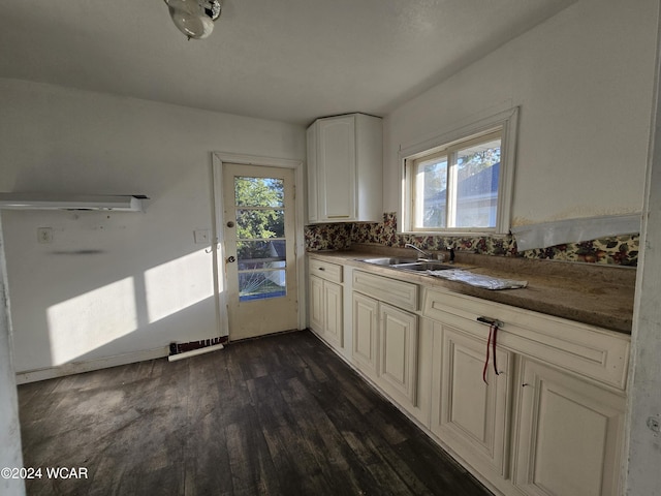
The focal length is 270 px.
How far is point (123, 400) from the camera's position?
188cm

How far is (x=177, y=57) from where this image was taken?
172 centimetres

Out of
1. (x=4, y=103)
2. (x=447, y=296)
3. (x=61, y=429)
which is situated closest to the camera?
(x=447, y=296)

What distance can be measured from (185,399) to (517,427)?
196cm

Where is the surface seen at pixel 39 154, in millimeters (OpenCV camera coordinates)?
(-2187, -703, 2033)

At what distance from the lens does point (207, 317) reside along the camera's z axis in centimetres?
264

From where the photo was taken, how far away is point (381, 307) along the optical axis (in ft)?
5.98

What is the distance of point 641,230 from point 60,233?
3153mm

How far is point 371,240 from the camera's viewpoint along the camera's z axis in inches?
114

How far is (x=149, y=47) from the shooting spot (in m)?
1.62

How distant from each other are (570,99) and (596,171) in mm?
390

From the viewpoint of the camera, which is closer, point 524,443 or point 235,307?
point 524,443

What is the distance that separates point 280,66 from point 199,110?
1.10 m

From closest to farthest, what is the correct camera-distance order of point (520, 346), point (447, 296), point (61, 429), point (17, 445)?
point (17, 445) → point (520, 346) → point (447, 296) → point (61, 429)

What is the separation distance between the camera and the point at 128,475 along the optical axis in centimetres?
132

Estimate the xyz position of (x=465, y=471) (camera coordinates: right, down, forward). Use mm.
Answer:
(655, 1086, 1313)

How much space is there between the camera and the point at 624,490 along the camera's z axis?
56 centimetres

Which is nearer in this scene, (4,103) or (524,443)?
(524,443)

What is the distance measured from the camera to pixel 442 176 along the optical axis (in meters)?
2.20

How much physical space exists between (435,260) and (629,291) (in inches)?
40.6

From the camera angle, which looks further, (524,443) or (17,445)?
(524,443)

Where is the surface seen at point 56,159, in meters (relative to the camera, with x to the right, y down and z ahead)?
(-2.10, -0.68, 2.07)

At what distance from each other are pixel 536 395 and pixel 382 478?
0.80 meters
